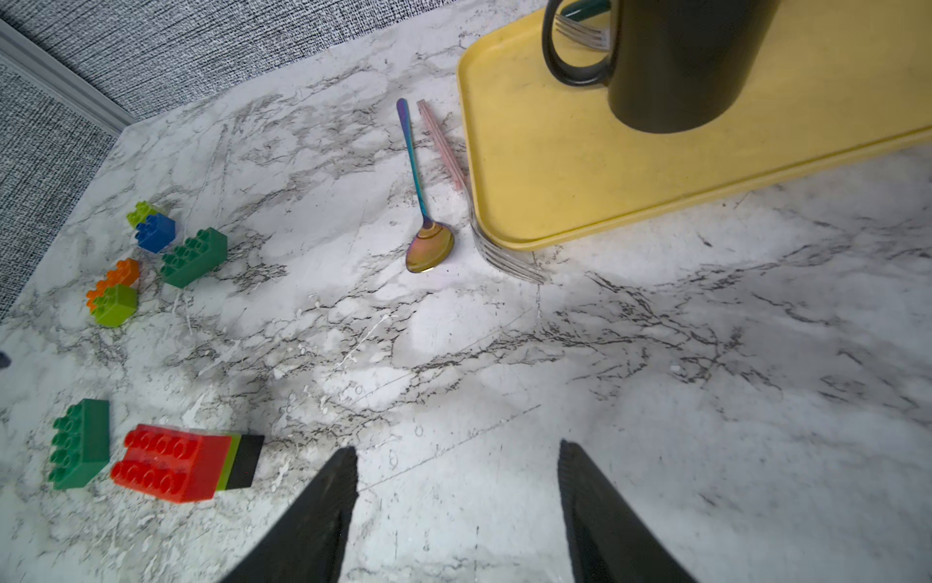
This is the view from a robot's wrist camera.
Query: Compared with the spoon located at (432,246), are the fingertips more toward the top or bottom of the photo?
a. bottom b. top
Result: a. bottom
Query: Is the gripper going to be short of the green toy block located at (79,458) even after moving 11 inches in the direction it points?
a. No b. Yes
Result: a. No
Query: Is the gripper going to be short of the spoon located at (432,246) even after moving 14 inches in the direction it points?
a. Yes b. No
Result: b. No
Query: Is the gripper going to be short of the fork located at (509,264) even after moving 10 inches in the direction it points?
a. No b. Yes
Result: a. No
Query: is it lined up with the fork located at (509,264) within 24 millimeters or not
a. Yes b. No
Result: b. No
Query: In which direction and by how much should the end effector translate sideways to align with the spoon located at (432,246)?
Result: 18 millimeters to the left
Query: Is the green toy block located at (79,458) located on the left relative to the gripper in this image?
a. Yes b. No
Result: a. Yes
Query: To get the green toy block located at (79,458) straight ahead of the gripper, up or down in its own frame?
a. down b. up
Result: a. down
